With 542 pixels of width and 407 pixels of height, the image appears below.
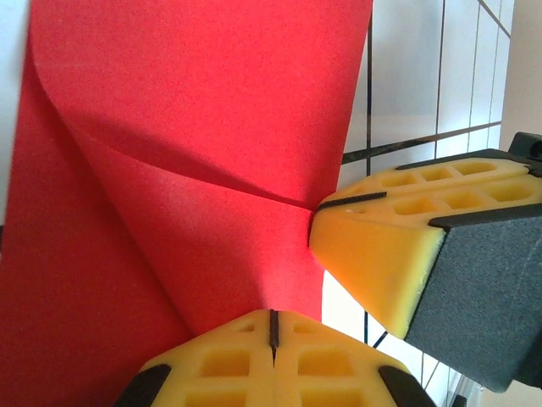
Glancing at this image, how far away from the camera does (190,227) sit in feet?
0.24

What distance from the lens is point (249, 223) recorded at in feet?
0.29

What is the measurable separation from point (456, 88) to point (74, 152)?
0.26m

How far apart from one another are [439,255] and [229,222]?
0.05 metres

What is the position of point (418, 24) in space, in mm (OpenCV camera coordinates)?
(76, -93, 169)

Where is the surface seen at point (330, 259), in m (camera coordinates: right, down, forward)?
(0.019, 0.017, 0.105)

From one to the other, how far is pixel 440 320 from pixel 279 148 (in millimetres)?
63

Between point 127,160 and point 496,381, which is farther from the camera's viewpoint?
point 496,381

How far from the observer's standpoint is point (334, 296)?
0.13 metres

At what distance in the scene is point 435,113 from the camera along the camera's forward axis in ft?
0.68

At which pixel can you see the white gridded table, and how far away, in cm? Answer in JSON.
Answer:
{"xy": [406, 76], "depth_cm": 16.5}

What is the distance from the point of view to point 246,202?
3.44 inches

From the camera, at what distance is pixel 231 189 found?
8.3cm

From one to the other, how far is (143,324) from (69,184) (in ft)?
0.11

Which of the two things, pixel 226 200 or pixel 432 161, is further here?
pixel 432 161

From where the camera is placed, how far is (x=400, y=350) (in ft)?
0.68

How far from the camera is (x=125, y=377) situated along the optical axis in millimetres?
69

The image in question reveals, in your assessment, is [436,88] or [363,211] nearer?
[363,211]
